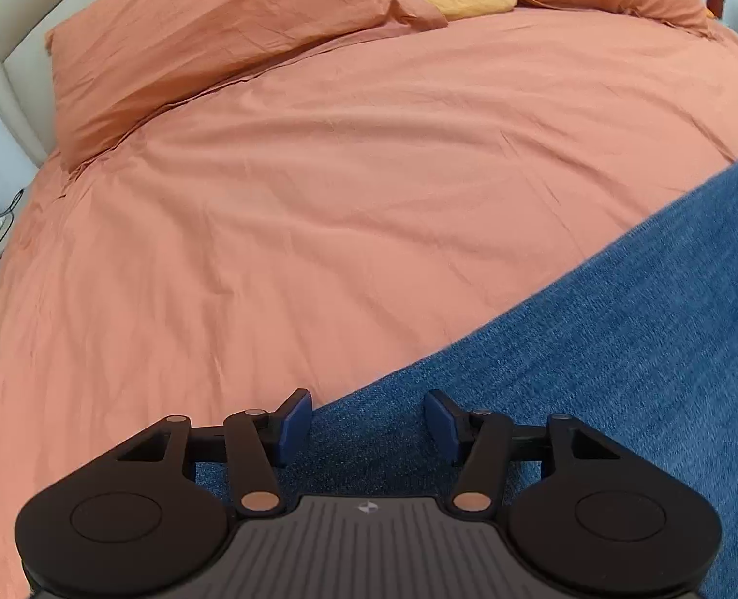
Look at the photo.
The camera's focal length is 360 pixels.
Question: How far does the point at x=242, y=329 lie from the point of view of this shot, in cm? A rough figure will do.
Answer: 20 centimetres

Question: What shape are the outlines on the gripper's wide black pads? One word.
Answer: Oval

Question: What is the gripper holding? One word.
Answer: Nothing

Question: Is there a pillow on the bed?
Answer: Yes, there is a pillow on the bed.

